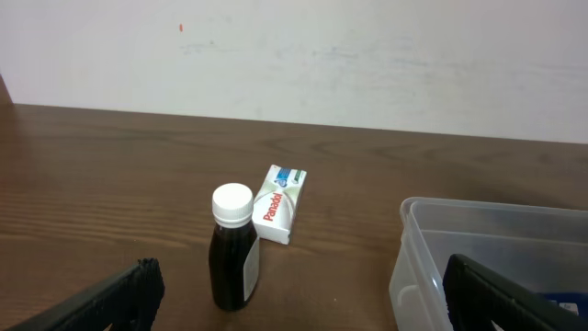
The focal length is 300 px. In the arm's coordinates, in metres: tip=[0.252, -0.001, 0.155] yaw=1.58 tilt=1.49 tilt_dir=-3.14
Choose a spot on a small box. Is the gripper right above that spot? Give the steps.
Small box: pixel (280, 191)
Going straight down, the gripper lands: below the image
Gap right in the image ≈ -0.005 m
Gap up in the image ≈ 0.235 m
Image right, in the arm's axes = (cos(yaw), sin(yaw)) = (cos(1.58), sin(1.58)) = (-0.009, 1.000)
Image up, in the arm's axes = (-sin(yaw), cos(yaw)) = (-1.000, -0.009)
Move = gap right × image right + gap up × image up = -0.005 × (-0.009, 1.000) + 0.235 × (-1.000, -0.009) = (-0.235, -0.007) m
Target = tip + move = (0.252, -0.001) + (-0.235, -0.007) = (0.017, -0.008) m
Length of the move = √((-0.235)² + (-0.007)²) = 0.235 m
Lined up (within 0.02 m)? 0.235 ≥ 0.02, so no
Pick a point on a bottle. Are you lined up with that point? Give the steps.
Bottle: pixel (233, 253)
Going straight down, the gripper lands: below the image
Gap right in the image ≈ -0.036 m
Gap up in the image ≈ 0.094 m
Image right, in the arm's axes = (cos(yaw), sin(yaw)) = (cos(1.58), sin(1.58)) = (-0.009, 1.000)
Image up, in the arm's axes = (-sin(yaw), cos(yaw)) = (-1.000, -0.009)
Move = gap right × image right + gap up × image up = -0.036 × (-0.009, 1.000) + 0.094 × (-1.000, -0.009) = (-0.094, -0.037) m
Target = tip + move = (0.252, -0.001) + (-0.094, -0.037) = (0.158, -0.038) m
Length of the move = √((-0.094)² + (-0.037)²) = 0.101 m
Lined up (within 0.02 m)? 0.101 ≥ 0.02, so no
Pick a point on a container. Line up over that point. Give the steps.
Container: pixel (525, 240)
Going straight down, the gripper lands: below the image
Gap right in the image ≈ 0.218 m
Gap up in the image ≈ 0.130 m
Image right, in the arm's axes = (cos(yaw), sin(yaw)) = (cos(1.58), sin(1.58)) = (-0.009, 1.000)
Image up, in the arm's axes = (-sin(yaw), cos(yaw)) = (-1.000, -0.009)
Move = gap right × image right + gap up × image up = 0.218 × (-0.009, 1.000) + 0.130 × (-1.000, -0.009) = (-0.132, 0.217) m
Target = tip + move = (0.252, -0.001) + (-0.132, 0.217) = (0.120, 0.216) m
Length of the move = √((-0.132)² + 0.217²) = 0.254 m
Lined up before the move (within 0.02 m)? 0.254 ≥ 0.02, so no
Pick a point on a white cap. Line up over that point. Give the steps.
White cap: pixel (233, 194)
Going straight down, the gripper lands: below the image
Gap right in the image ≈ -0.040 m
Gap up in the image ≈ 0.113 m
Image right, in the arm's axes = (cos(yaw), sin(yaw)) = (cos(1.58), sin(1.58)) = (-0.009, 1.000)
Image up, in the arm's axes = (-sin(yaw), cos(yaw)) = (-1.000, -0.009)
Move = gap right × image right + gap up × image up = -0.040 × (-0.009, 1.000) + 0.113 × (-1.000, -0.009) = (-0.113, -0.041) m
Target = tip + move = (0.252, -0.001) + (-0.113, -0.041) = (0.139, -0.042) m
Length of the move = √((-0.113)² + (-0.041)²) = 0.120 m
Lined up before the move (within 0.02 m)? 0.120 ≥ 0.02, so no
